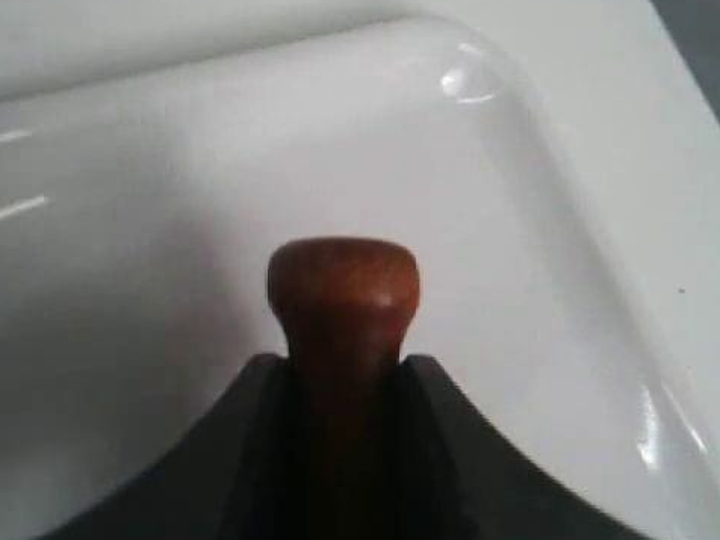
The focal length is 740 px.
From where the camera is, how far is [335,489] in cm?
10.2

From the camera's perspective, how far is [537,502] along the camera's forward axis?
77 mm

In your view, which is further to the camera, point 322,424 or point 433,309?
point 433,309

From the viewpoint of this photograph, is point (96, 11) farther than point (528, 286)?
No

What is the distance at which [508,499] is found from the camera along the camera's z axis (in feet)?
0.250

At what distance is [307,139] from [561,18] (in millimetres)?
115

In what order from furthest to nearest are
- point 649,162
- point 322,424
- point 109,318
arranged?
point 649,162 → point 109,318 → point 322,424

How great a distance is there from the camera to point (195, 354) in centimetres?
14.6

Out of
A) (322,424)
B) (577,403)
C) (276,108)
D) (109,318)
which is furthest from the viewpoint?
(577,403)

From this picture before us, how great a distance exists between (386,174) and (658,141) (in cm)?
11.7

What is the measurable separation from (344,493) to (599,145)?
16.5cm

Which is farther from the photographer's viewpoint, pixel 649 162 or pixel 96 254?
pixel 649 162

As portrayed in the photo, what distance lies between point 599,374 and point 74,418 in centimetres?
13.6

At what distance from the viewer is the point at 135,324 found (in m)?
0.141

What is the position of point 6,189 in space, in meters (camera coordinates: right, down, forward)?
(-0.064, -0.015, 0.133)

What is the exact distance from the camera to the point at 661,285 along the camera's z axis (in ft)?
0.758

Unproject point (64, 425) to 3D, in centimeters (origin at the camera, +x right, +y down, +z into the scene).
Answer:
(-5.1, 2.7, 12.9)

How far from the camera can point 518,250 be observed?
0.201m

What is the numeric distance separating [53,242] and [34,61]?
3.8 cm

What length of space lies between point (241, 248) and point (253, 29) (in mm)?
56

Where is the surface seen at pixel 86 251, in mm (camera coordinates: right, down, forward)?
(-51, -3, 139)

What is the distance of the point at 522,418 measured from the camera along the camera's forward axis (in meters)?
0.187

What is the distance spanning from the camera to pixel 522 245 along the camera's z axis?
0.666 feet
